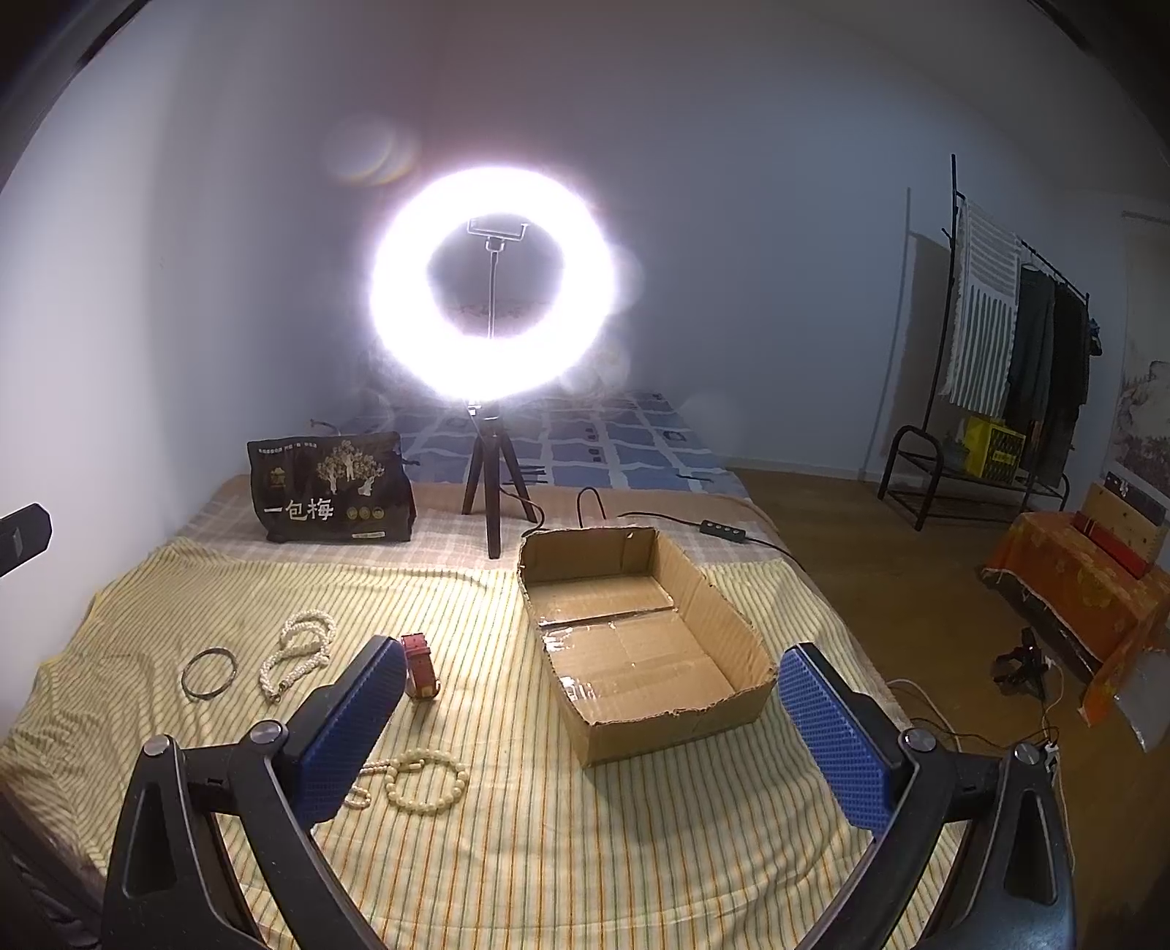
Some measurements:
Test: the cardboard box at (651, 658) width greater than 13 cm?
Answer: yes
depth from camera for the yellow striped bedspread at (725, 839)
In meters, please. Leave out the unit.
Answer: 0.246
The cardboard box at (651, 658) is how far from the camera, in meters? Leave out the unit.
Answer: 0.416
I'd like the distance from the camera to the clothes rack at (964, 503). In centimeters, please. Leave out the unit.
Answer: 184.0
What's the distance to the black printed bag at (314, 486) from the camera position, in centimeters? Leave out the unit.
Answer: 52.8
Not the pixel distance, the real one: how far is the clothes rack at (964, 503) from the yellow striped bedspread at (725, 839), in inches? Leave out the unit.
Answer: 100.4
